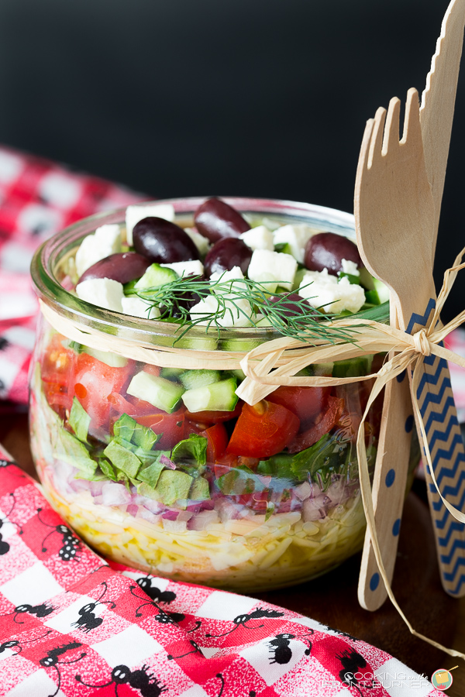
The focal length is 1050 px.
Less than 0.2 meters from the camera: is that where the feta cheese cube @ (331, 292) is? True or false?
False
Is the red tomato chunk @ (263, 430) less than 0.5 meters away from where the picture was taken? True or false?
True
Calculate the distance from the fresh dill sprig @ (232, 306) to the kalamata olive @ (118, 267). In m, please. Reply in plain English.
A straight line from the fresh dill sprig @ (232, 306) to the kalamata olive @ (118, 267) would be 0.048 meters long.
